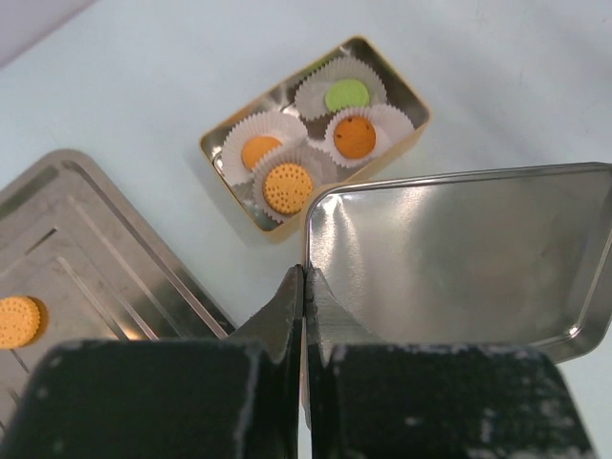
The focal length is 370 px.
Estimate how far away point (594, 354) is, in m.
0.337
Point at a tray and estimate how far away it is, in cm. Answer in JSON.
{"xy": [79, 252], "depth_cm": 37.0}
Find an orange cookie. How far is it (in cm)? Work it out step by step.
Location: (354, 134)
Opposite edges: (354, 116), (354, 159)
Apparent size = 159 - 116 = 43 px
Physical size: about 4.2 cm
Distance = focal length * physical size / apparent size = 370 * 4.2 / 43 = 36.1 cm
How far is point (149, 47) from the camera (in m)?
0.416
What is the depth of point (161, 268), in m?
0.362
